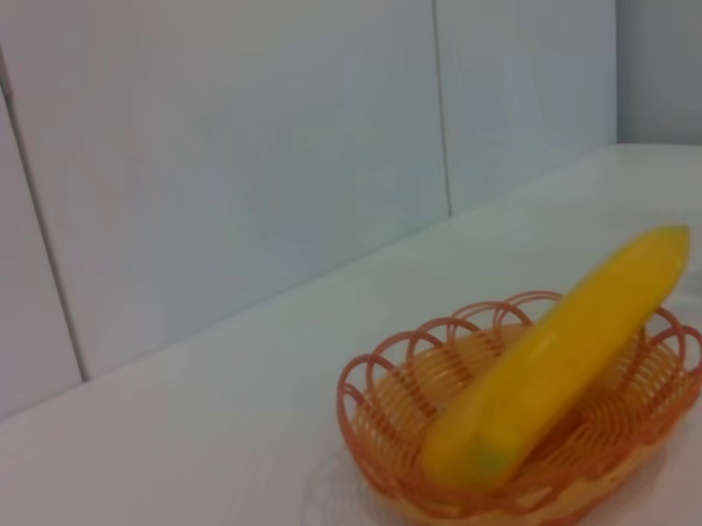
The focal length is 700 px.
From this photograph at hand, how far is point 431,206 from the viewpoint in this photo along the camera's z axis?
680 mm

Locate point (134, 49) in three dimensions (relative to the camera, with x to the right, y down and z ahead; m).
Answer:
(-0.134, -0.133, 0.442)

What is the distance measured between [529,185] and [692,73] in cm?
26.3

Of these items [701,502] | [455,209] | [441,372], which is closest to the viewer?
[701,502]

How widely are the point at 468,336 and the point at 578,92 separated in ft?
1.908

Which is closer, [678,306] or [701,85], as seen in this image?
[678,306]

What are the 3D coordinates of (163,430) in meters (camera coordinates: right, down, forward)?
(-0.103, 0.093, 0.392)

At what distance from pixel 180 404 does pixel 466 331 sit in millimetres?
174

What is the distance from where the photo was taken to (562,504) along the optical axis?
0.815ft

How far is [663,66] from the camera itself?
0.875 m

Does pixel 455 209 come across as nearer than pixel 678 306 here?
No

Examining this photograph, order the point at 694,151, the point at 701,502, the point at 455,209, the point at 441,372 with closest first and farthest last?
the point at 701,502
the point at 441,372
the point at 455,209
the point at 694,151

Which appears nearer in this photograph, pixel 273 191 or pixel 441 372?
pixel 441 372

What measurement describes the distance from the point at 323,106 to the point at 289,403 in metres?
0.259

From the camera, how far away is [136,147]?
45.4 centimetres

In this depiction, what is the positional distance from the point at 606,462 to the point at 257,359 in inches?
10.03

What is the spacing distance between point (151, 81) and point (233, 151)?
0.254 ft

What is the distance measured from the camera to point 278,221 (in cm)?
54.7

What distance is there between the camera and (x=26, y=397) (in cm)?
43.3

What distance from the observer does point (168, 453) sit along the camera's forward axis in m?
0.369

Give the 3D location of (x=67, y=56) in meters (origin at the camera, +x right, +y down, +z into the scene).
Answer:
(-0.165, -0.121, 0.414)

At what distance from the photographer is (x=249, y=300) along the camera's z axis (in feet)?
1.776

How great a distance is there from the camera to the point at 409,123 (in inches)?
25.04
